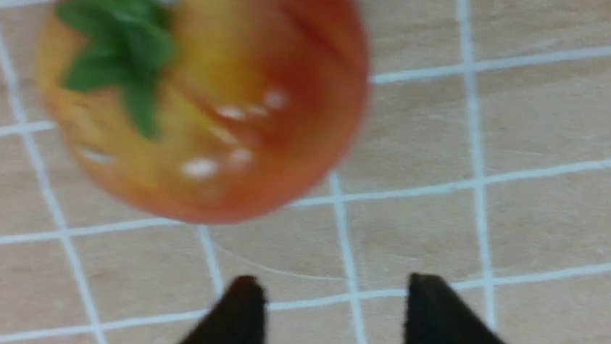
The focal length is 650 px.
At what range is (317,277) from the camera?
229mm

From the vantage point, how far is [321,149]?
0.159 meters

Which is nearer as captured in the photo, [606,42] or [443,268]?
[606,42]

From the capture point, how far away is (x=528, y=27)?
7.73 inches

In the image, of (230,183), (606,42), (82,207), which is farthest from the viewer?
(82,207)

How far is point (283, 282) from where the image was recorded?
0.230 meters

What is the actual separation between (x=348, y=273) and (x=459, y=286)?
0.129 feet

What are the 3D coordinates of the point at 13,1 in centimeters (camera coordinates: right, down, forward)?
(-8.6, -5.1, 19.6)

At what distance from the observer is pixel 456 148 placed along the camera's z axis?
8.31 inches

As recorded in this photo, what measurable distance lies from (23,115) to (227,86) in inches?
3.78

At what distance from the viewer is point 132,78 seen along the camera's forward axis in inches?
5.92

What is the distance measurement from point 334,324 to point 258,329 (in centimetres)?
13.8

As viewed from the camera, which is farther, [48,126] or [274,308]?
[274,308]

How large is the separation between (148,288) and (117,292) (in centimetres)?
1.1

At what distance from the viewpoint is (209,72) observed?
14.5cm

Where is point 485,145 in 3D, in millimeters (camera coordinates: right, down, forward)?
(58, -9, 210)

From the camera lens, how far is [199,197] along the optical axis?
0.159m

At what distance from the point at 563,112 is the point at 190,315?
144 millimetres

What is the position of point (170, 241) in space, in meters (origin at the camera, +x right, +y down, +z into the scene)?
(-0.046, 0.024, 0.225)

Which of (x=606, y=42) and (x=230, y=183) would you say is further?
(x=606, y=42)

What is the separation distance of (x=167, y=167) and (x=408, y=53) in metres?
0.086

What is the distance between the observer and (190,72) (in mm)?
146

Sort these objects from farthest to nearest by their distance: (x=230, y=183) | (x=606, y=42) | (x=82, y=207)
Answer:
(x=82, y=207) > (x=606, y=42) > (x=230, y=183)
